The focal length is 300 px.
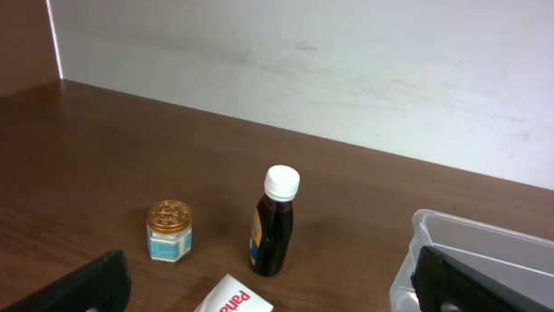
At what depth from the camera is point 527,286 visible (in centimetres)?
29.6

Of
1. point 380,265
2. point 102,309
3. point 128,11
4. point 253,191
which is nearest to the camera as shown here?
point 102,309

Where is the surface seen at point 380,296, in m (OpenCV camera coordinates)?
(0.107, 0.144, 0.302)

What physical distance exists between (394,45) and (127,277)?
573mm

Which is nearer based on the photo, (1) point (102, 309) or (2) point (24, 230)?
(1) point (102, 309)

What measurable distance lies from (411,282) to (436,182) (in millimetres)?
322

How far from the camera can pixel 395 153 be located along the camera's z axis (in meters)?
0.630

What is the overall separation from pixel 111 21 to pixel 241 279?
1.913 ft

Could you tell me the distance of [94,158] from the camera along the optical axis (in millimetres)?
418

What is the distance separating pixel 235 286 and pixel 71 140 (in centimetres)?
36.8

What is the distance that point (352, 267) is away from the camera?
0.329 meters

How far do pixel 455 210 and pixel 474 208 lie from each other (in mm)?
46

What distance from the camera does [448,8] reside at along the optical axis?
19.90 inches

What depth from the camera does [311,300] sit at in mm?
282

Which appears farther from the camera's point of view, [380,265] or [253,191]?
[253,191]

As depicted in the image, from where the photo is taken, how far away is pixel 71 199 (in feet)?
1.111

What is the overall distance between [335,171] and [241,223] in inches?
8.65

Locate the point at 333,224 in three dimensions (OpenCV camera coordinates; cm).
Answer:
(7.5, 9.1, 38.9)

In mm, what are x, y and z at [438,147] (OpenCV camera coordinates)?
(335, -18, 611)

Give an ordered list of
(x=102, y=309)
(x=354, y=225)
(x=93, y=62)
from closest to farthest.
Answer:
(x=102, y=309) → (x=354, y=225) → (x=93, y=62)

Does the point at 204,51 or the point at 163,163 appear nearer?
the point at 163,163

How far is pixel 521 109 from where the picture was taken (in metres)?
0.557

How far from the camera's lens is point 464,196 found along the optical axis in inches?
20.50
